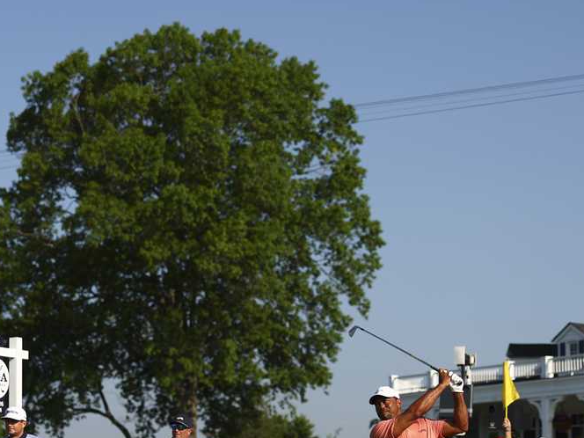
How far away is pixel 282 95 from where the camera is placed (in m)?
49.4

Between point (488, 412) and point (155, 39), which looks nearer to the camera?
point (155, 39)

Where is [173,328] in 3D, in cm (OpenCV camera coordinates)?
(-373, 346, 4534)

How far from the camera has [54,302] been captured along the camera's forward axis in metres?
46.9

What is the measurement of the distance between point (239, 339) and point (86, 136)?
8385 mm

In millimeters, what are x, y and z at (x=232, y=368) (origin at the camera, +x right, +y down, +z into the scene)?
(-1840, 4645, 44505)

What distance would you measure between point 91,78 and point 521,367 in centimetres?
2089

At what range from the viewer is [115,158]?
151 feet

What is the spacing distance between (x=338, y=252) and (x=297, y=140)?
14.2 ft

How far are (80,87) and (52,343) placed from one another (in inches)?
358

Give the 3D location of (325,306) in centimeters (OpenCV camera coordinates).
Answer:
(113, 292, 4787)

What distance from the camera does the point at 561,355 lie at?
58739 mm

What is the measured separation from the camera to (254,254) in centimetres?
4520

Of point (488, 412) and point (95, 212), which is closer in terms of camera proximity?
point (95, 212)

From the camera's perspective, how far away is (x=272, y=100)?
1921 inches

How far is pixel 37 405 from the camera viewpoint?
1864 inches

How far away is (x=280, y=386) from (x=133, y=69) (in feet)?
39.5

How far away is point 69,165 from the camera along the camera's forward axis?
48.5 meters

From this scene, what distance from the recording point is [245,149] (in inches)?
1848

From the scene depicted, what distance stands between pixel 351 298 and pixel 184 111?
27.7 ft
